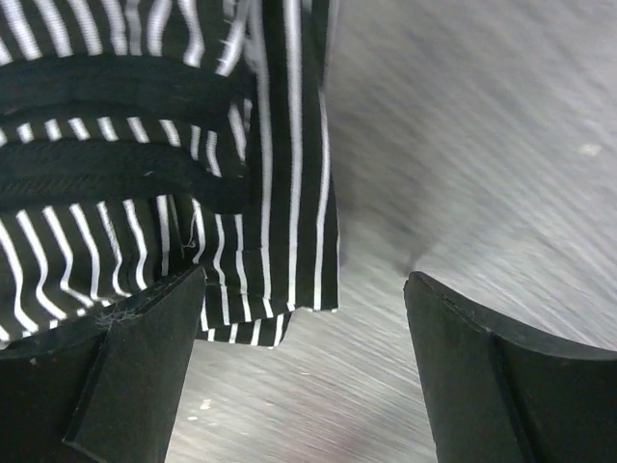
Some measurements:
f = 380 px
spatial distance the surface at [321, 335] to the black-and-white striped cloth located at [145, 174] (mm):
104
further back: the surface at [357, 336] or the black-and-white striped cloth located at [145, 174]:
surface at [357, 336]
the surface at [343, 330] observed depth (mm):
173
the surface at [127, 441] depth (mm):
88
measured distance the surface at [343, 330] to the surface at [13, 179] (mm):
137
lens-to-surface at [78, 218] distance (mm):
126
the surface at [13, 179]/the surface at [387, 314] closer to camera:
surface at [13, 179]
